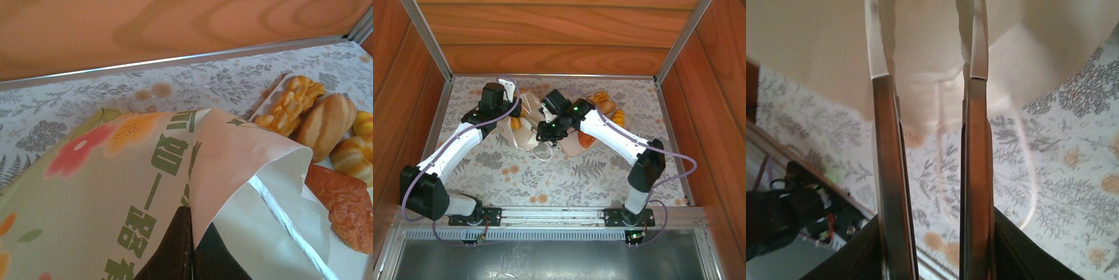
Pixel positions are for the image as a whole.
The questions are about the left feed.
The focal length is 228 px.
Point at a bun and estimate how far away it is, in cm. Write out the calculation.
Pixel: (326, 126)
Edge pixels: (309, 112), (340, 138)
Span in the image = √((340 - 309)² + (138 - 112)²) = 40 px
True span ≈ 6.8 cm
Distance from the camera = focal length × true span / span in the image = 228 × 6.8 / 40 = 38.8 cm
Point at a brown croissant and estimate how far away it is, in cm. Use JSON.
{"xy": [344, 207], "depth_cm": 32.3}
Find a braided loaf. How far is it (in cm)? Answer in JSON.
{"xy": [291, 102], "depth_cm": 44.1}
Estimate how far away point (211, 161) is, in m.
0.105
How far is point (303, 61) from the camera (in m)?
0.566
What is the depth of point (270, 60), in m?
0.549
